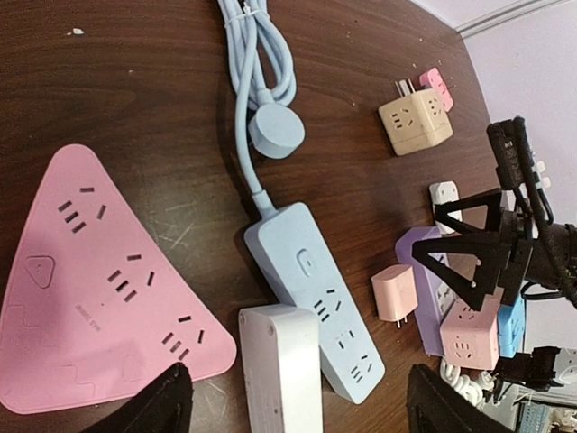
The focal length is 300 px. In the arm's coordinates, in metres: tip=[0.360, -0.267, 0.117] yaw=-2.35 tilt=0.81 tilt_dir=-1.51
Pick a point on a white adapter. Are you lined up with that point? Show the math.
White adapter: pixel (279, 334)
Going straight down, the gripper lands at: (217, 336)
Gap right in the image ≈ 0.030 m
Gap up in the image ≈ 0.003 m
Image right, in the arm's axes = (cos(yaw), sin(yaw)) = (cos(-2.35), sin(-2.35)) = (-0.703, -0.711)
Image up, in the arm's axes = (-sin(yaw), cos(yaw)) = (0.711, -0.703)
Move = gap right × image right + gap up × image up = 0.030 × (-0.703, -0.711) + 0.003 × (0.711, -0.703) = (-0.019, -0.023) m
Goal = tip + move = (0.360, -0.267) + (-0.019, -0.023) = (0.341, -0.290) m
Length of the move = √((-0.019)² + (-0.023)²) = 0.030 m
Lined up (within 0.02 m)? 0.030 ≥ 0.02, so no
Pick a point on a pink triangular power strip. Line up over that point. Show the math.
Pink triangular power strip: pixel (101, 315)
Going straight down, the gripper lands at: (217, 336)
Gap right in the image ≈ -0.064 m
Gap up in the image ≈ 0.015 m
Image right, in the arm's axes = (cos(yaw), sin(yaw)) = (cos(-2.35), sin(-2.35)) = (-0.703, -0.711)
Image up, in the arm's axes = (-sin(yaw), cos(yaw)) = (0.711, -0.703)
Move = gap right × image right + gap up × image up = -0.064 × (-0.703, -0.711) + 0.015 × (0.711, -0.703) = (0.056, 0.035) m
Goal = tip + move = (0.360, -0.267) + (0.056, 0.035) = (0.416, -0.232) m
Length of the move = √(0.056² + 0.035²) = 0.066 m
Lined up before moving (within 0.02 m)? 0.066 ≥ 0.02, so no
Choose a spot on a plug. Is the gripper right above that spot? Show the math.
Plug: pixel (416, 121)
Going straight down, the gripper lands at: (217, 336)
Gap right in the image ≈ 0.186 m
Gap up in the image ≈ 0.182 m
Image right, in the arm's axes = (cos(yaw), sin(yaw)) = (cos(-2.35), sin(-2.35)) = (-0.703, -0.711)
Image up, in the arm's axes = (-sin(yaw), cos(yaw)) = (0.711, -0.703)
Move = gap right × image right + gap up × image up = 0.186 × (-0.703, -0.711) + 0.182 × (0.711, -0.703) = (-0.001, -0.260) m
Goal = tip + move = (0.360, -0.267) + (-0.001, -0.260) = (0.359, -0.527) m
Length of the move = √((-0.001)² + (-0.260)²) = 0.260 m
Lined up (within 0.02 m)? 0.260 ≥ 0.02, so no
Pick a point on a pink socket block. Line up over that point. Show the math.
Pink socket block: pixel (431, 78)
Going straight down, the gripper lands at: (217, 336)
Gap right in the image ≈ 0.294 m
Gap up in the image ≈ 0.303 m
Image right, in the arm's axes = (cos(yaw), sin(yaw)) = (cos(-2.35), sin(-2.35)) = (-0.703, -0.711)
Image up, in the arm's axes = (-sin(yaw), cos(yaw)) = (0.711, -0.703)
Move = gap right × image right + gap up × image up = 0.294 × (-0.703, -0.711) + 0.303 × (0.711, -0.703) = (0.009, -0.422) m
Goal = tip + move = (0.360, -0.267) + (0.009, -0.422) = (0.369, -0.689) m
Length of the move = √(0.009² + (-0.422)²) = 0.422 m
Lined up before moving (within 0.02 m)? 0.422 ≥ 0.02, so no
